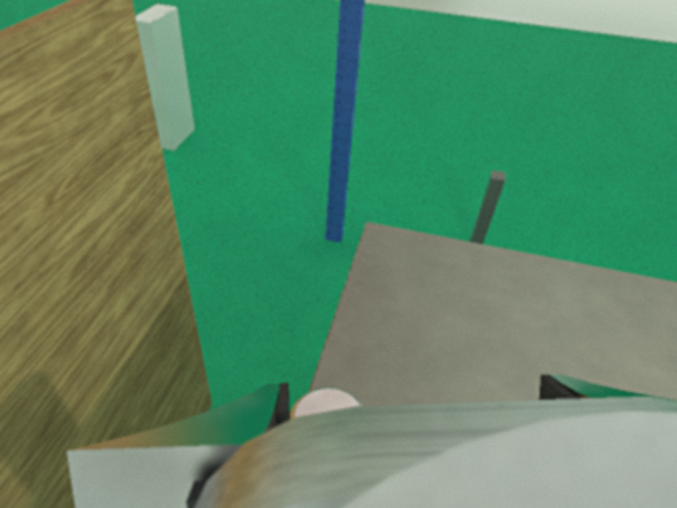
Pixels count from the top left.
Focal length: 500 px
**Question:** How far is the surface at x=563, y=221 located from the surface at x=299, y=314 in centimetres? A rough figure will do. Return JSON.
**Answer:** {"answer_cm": 120}

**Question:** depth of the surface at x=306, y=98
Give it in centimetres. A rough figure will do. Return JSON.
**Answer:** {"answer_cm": 283}

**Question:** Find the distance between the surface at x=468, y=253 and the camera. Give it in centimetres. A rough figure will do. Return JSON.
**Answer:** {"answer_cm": 77}

